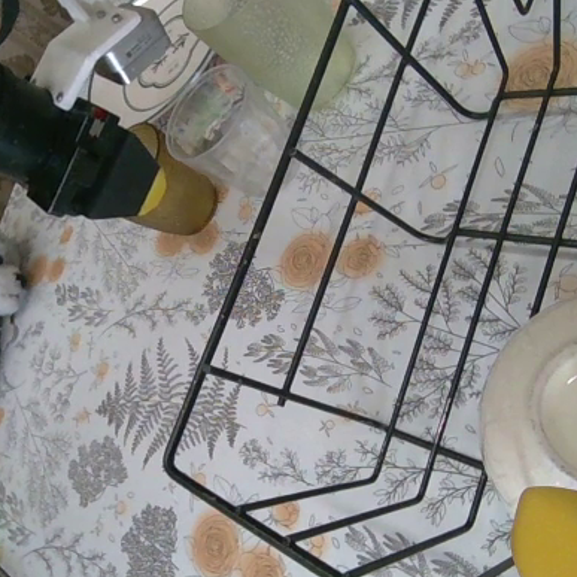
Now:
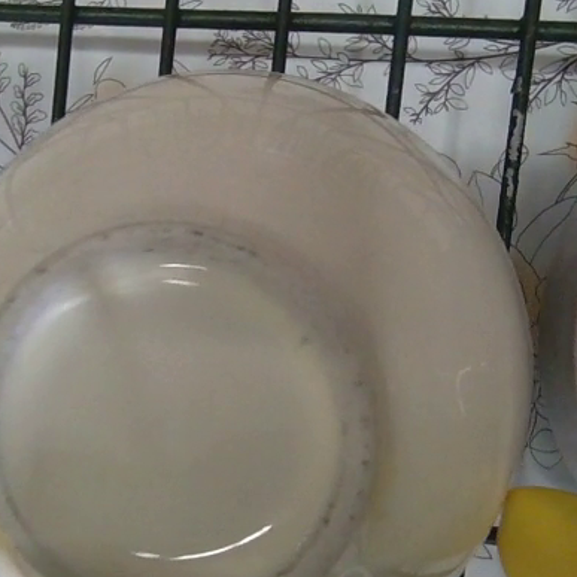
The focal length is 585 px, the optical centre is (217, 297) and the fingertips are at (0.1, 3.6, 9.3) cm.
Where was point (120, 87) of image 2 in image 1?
[576, 280]
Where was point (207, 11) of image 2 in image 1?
out of view
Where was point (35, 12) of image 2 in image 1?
[532, 238]
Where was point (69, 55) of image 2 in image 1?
[553, 261]
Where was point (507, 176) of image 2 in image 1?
out of view
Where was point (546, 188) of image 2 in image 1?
out of view
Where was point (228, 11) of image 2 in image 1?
out of view
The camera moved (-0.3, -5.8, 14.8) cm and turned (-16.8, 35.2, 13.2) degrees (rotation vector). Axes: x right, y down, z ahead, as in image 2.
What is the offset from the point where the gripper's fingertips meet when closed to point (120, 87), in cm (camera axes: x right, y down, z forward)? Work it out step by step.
In image 1: (576, 280)
Lens distortion: small, but the point shifts too little to triangulate reliably
Estimated depth ≈ 15.9 cm
Right of the camera = (x − centre x) × depth / focal length = (120 − 217) × 15.9 / 585 = -2.6 cm
Down from the camera = (y − centre y) × depth / focal length = (87 − 297) × 15.9 / 585 = -5.7 cm
From the fingertips = (right, down, depth) − fingertips = (-2.6, -5.7, 15.9) − (0.1, 3.6, 9.3) = (-2.7, -9.3, 6.6) cm
Would closing now pinch that exact spot? no
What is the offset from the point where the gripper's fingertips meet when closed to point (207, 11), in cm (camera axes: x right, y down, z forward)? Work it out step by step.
In image 1: out of view, so can't triangulate
Estimated depth ≈ 14.9 cm
Right of the camera = (x − centre x) × depth / focal length = (207 − 217) × 14.9 / 585 = -0.3 cm
Down from the camera = (y − centre y) × depth / focal length = (11 − 297) × 14.9 / 585 = -7.3 cm
From the fingertips = (right, down, depth) − fingertips = (-0.3, -7.3, 14.9) − (0.1, 3.6, 9.3) = (-0.4, -10.9, 5.6) cm
Would closing now pinch that exact spot? no
